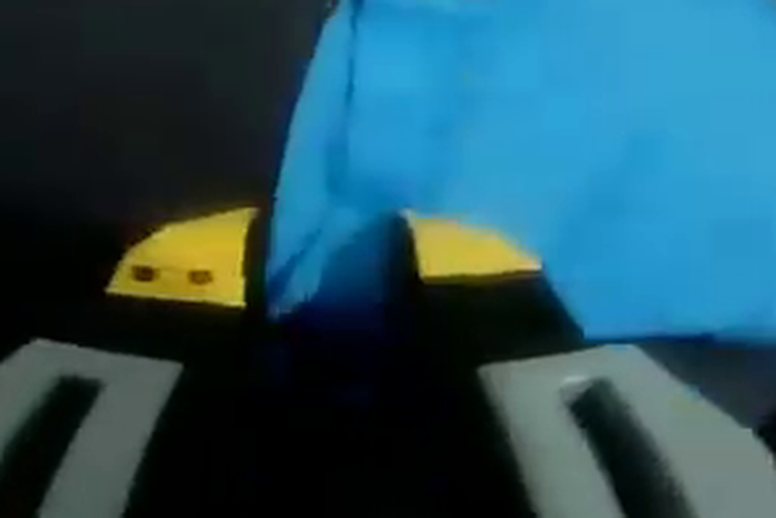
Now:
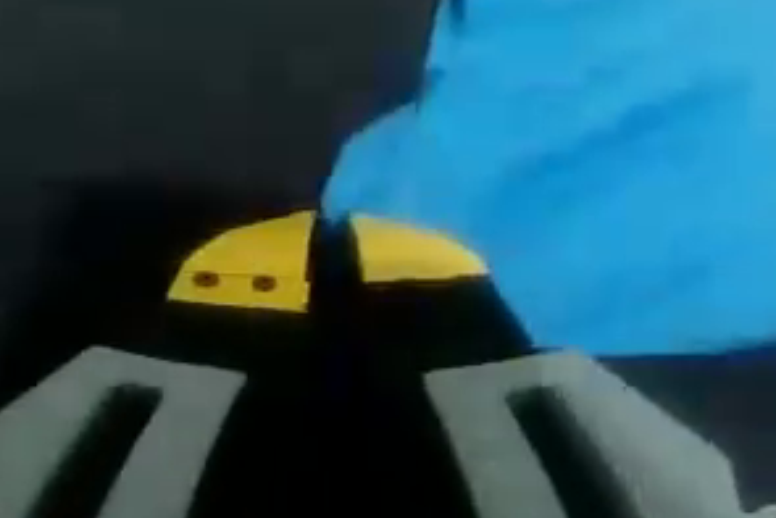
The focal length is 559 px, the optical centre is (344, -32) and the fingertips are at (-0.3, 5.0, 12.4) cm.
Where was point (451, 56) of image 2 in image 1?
[354, 60]
